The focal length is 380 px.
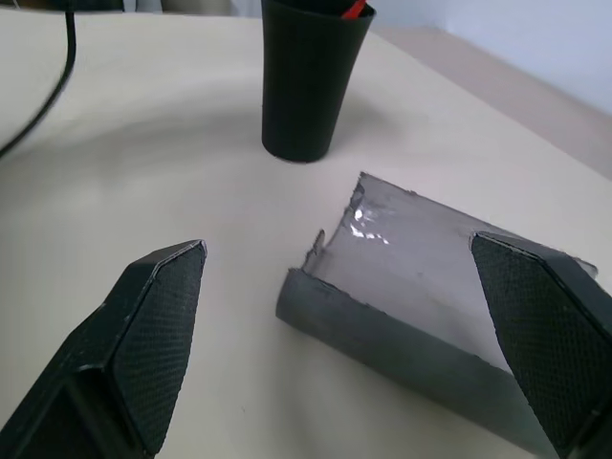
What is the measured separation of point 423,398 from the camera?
0.171 m

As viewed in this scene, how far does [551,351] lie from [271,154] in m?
0.267

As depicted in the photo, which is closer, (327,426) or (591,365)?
(591,365)

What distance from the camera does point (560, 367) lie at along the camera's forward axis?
0.066 m

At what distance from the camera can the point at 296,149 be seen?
29.9 centimetres

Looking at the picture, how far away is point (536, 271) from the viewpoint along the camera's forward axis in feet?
0.241

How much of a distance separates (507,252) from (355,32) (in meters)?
0.208

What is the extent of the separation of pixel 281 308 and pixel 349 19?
0.179 meters

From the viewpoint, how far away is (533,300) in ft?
0.244

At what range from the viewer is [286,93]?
0.872 ft

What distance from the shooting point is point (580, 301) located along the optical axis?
0.207 feet

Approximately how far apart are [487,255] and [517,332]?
2.1cm

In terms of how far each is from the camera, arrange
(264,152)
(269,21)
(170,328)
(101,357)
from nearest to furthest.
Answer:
(101,357) < (170,328) < (269,21) < (264,152)

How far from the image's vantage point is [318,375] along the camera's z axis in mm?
176

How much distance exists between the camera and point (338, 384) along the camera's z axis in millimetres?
173

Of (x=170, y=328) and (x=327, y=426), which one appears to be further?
(x=327, y=426)

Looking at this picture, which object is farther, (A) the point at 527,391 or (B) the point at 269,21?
(B) the point at 269,21

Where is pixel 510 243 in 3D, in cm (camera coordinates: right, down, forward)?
(4.8, 0.3, 8.5)

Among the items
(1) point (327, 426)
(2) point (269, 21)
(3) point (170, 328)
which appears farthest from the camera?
(2) point (269, 21)

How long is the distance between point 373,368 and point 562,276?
127 mm

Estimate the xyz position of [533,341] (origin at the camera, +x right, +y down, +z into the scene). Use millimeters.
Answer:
(46, 23, 74)

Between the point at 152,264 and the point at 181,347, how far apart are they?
2.1 centimetres

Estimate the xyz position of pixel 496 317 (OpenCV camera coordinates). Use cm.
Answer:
(4.7, 2.1, 8.9)
